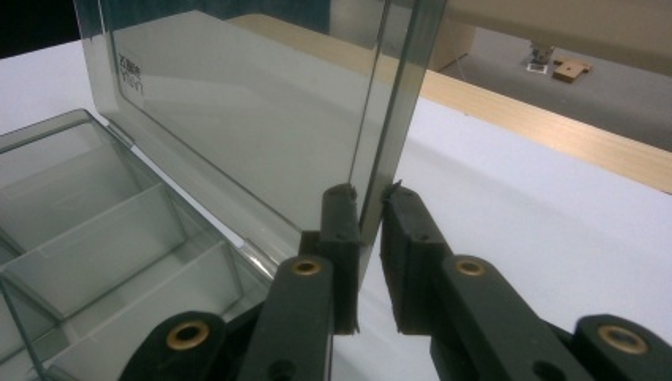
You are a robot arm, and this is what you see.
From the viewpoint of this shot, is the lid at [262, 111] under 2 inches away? No.
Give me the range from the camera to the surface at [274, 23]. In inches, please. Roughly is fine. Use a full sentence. The surface at [274, 23] has a depth from the camera of 4 inches.
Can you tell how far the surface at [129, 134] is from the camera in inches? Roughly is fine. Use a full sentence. The distance between the lens and the surface at [129, 134] is 8 inches.
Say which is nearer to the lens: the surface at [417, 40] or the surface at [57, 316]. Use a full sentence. From the camera's viewpoint, the closer of the surface at [417, 40] and the surface at [57, 316] is the surface at [417, 40].
